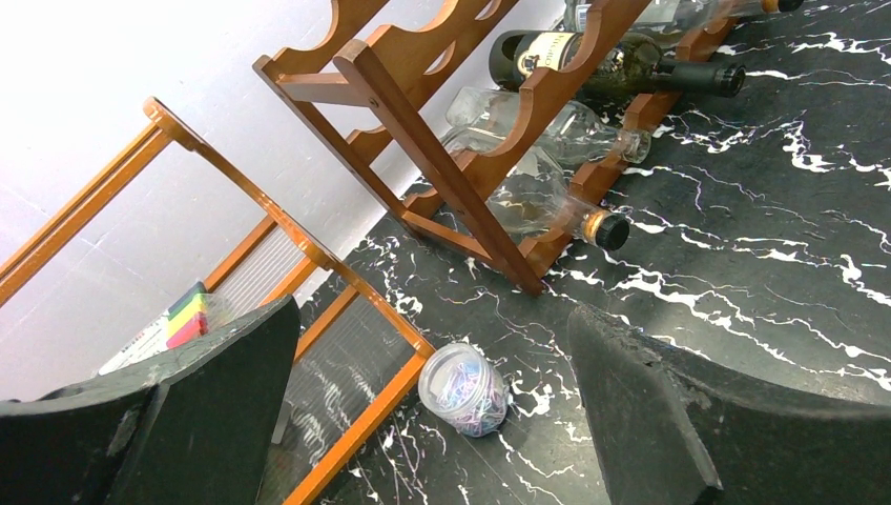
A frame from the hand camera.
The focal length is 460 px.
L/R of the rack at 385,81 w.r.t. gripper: Left
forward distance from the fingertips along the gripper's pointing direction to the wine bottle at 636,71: 363 mm
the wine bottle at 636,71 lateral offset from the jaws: Right: 207 mm
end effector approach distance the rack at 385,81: 180 mm
